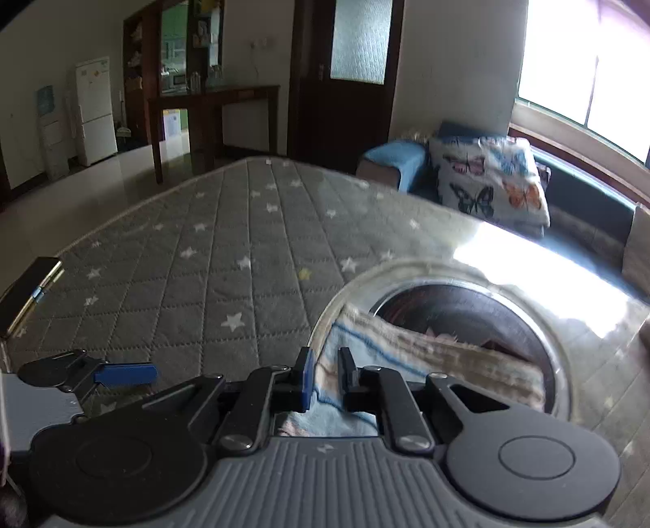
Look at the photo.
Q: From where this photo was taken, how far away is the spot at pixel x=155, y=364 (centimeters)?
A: I'd say 24.2cm.
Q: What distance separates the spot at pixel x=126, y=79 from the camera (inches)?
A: The camera is 114.2in from the spot at pixel x=126, y=79.
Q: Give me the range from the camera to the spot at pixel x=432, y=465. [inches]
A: The spot at pixel x=432, y=465 sits about 1.9in away.
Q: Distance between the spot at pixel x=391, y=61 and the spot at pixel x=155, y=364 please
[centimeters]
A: Approximately 208.2cm.
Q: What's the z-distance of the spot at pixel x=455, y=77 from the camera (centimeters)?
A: It's 141.8cm away.
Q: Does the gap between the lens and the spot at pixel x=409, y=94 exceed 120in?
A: No
